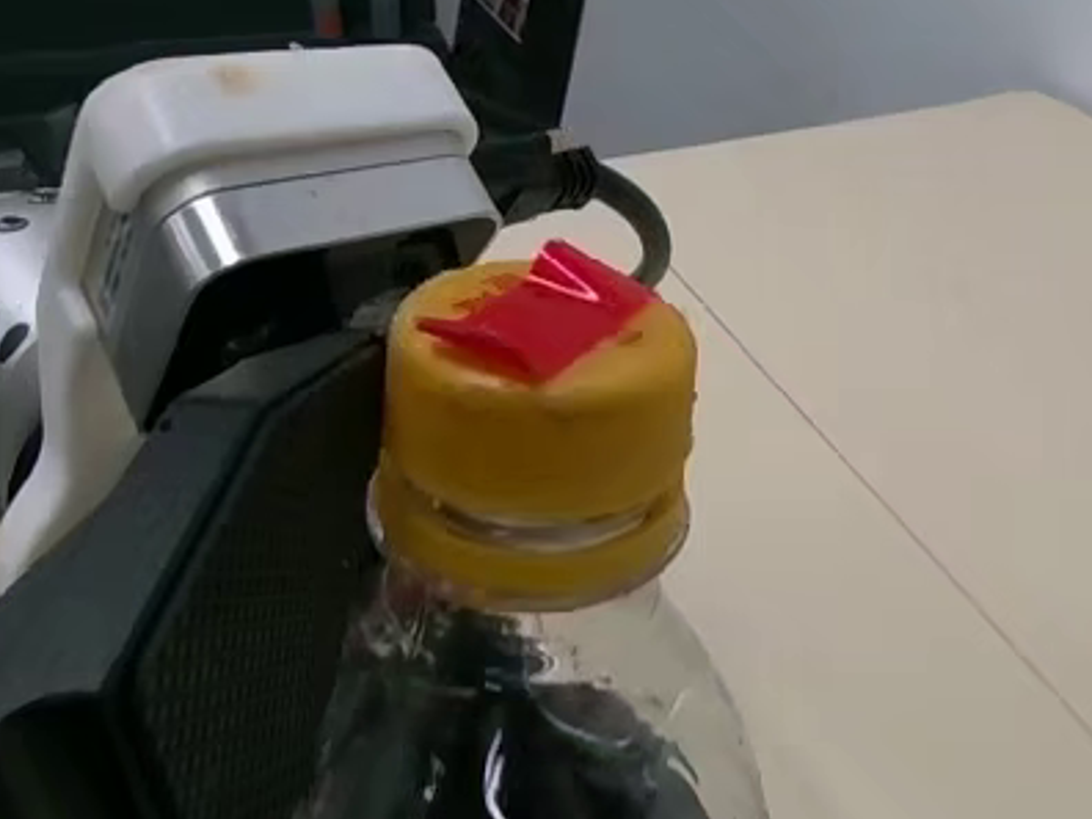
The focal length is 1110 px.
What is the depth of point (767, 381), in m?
0.513
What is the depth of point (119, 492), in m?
0.068
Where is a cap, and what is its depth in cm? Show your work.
Pixel: (539, 376)
Endpoints: (388, 417), (691, 434)
Size in the image = sqrt((691 - 388)**2 + (434 - 417)**2) = 303 px
Actual size ~ 2.6 cm
Distance from the camera = focal length * actual size / size in the image = 1110 * 2.6 / 303 = 9.5 cm
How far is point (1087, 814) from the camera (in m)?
0.321
